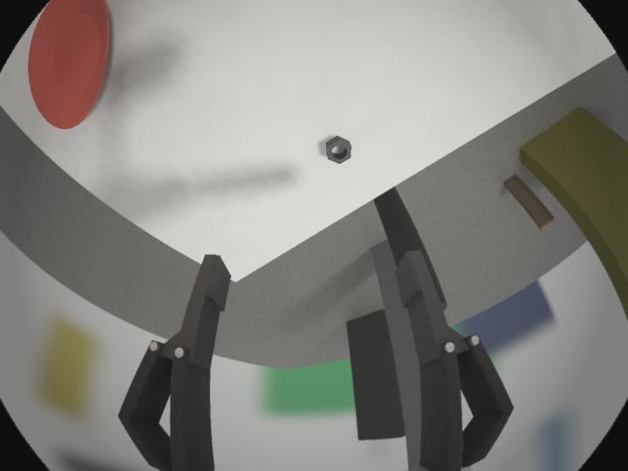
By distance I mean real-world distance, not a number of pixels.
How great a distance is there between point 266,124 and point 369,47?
0.324 ft

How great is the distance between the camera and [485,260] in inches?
64.86

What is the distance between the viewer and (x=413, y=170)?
7.51 inches

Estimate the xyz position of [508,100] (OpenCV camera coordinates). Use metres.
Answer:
(0.187, -0.130, 0.124)

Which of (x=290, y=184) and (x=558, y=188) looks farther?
(x=558, y=188)

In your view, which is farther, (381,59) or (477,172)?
(477,172)

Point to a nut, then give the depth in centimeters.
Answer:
[341,155], 17.4 centimeters

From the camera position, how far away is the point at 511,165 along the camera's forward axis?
90.1 cm

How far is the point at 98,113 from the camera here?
0.371ft

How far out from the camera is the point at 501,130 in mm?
755

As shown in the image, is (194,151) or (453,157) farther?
(453,157)

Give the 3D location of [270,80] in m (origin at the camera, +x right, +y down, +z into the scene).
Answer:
(-0.031, -0.112, 0.129)

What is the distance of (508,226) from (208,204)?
2.02m

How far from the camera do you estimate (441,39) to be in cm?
9.8

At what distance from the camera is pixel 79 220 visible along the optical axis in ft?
3.37

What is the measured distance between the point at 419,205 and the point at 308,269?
0.85 meters

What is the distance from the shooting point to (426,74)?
12.3 cm

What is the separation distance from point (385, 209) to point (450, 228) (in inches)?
38.10
